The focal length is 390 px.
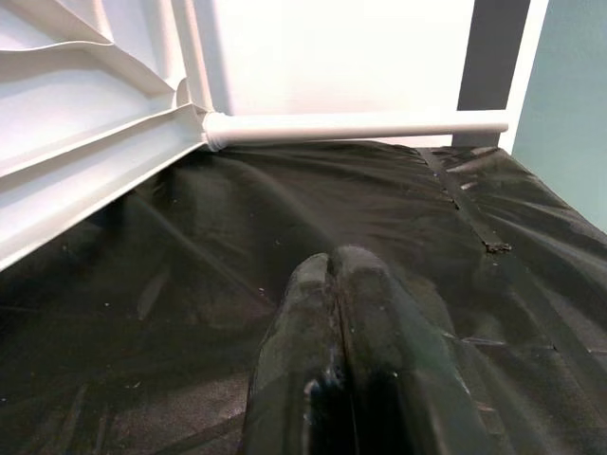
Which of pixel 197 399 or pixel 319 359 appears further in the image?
pixel 197 399

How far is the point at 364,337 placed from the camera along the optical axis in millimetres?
60

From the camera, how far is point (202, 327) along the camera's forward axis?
17.6 centimetres

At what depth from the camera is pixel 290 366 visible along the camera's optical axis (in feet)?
0.19

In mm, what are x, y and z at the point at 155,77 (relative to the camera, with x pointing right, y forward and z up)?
(-129, 333, 127)

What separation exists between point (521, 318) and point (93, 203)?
0.24m

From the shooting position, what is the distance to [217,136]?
1.305 feet

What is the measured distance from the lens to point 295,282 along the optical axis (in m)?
0.08

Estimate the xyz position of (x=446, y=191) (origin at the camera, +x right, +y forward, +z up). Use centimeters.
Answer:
(11.4, 30.9, 2.6)

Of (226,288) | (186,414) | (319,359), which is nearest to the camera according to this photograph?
(319,359)

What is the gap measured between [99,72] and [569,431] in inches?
12.93

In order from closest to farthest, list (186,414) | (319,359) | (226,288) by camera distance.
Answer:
(319,359) → (186,414) → (226,288)

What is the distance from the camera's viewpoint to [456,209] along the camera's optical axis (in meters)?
0.28

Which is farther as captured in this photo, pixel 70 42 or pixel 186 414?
pixel 70 42

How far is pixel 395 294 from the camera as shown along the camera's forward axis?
2.67 inches

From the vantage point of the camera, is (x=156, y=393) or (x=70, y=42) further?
(x=70, y=42)

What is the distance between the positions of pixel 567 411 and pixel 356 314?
11.5cm

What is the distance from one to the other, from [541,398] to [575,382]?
1.6cm

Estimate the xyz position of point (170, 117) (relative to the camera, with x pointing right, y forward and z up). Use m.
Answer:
(-0.124, 0.359, 0.099)

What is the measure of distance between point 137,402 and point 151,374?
1.3 cm

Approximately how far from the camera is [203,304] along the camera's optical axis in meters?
0.19

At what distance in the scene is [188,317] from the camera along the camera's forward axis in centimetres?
18.1
